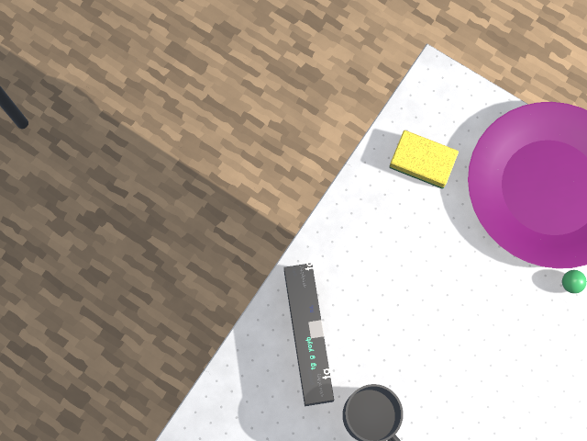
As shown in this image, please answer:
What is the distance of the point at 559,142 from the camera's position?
1402 mm

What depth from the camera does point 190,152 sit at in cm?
210.2

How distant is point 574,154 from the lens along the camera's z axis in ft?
4.583

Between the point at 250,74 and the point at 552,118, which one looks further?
the point at 250,74

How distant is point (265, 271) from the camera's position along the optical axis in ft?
6.665

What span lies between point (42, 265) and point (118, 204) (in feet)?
0.718

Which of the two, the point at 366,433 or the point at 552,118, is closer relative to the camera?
the point at 366,433

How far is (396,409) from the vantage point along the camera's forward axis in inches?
49.96

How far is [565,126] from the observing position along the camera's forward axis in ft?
4.595

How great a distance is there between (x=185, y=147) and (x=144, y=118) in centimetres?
12.4

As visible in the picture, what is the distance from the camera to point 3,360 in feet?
6.501

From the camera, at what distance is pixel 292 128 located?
6.948 feet

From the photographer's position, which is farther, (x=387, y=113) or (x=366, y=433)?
(x=387, y=113)

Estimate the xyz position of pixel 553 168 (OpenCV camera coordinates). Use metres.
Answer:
(0.404, -0.080, 1.391)

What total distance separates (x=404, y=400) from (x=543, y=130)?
473 millimetres

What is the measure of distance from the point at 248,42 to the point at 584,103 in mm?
819

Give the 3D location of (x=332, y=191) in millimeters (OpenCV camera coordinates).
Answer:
(60, -45, 1386)
